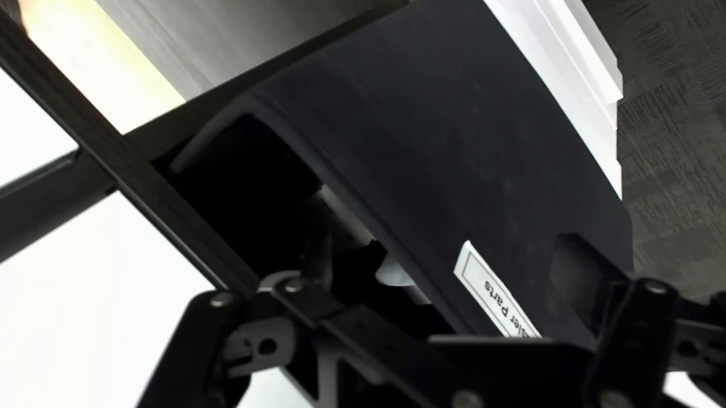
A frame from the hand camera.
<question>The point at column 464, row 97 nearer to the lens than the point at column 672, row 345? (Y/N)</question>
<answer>N</answer>
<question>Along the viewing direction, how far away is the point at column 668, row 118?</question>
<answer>The depth is 122.1 cm.</answer>
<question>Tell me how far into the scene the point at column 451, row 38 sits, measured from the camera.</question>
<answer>30.8 cm from the camera.</answer>
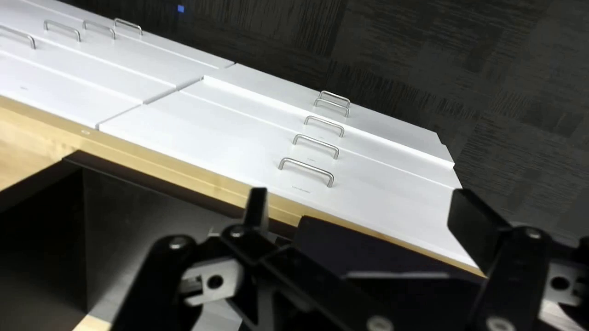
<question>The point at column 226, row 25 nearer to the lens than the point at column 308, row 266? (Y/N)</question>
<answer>N</answer>
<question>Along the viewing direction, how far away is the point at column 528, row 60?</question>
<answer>The depth is 118.9 cm.</answer>
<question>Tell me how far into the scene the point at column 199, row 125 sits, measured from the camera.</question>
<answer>73.0 cm from the camera.</answer>
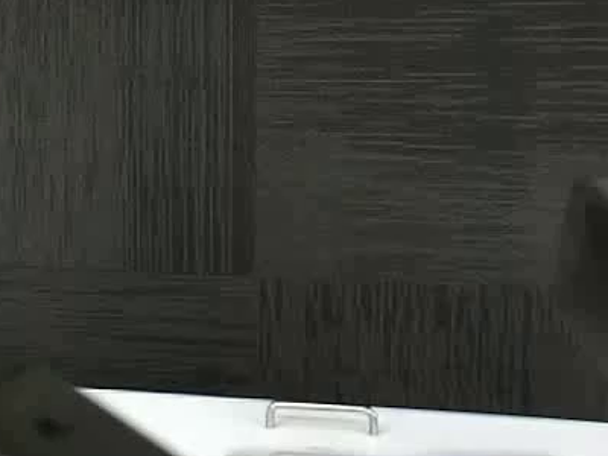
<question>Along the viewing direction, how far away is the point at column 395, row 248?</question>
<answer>The depth is 136.1 cm.</answer>
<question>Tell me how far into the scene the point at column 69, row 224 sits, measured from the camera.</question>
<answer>134.2 cm from the camera.</answer>
